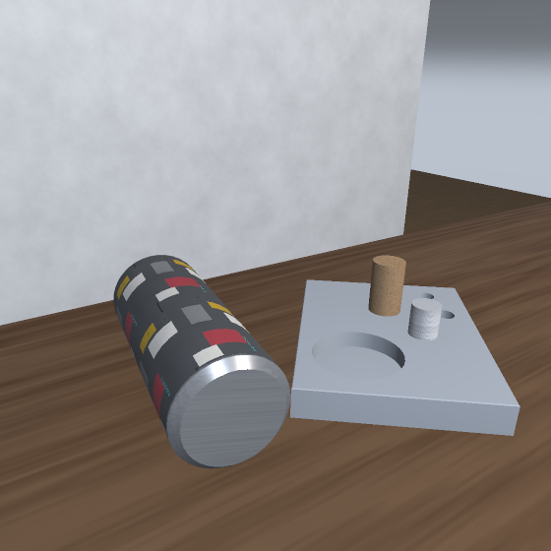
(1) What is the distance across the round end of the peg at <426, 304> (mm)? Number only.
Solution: 17
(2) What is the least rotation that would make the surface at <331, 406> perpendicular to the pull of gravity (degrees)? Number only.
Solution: 90
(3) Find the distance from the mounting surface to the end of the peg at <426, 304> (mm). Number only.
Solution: 19
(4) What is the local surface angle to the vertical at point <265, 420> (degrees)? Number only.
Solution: 0
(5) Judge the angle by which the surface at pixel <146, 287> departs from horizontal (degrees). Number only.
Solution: 31
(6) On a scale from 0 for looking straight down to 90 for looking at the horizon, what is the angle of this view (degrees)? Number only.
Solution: 68
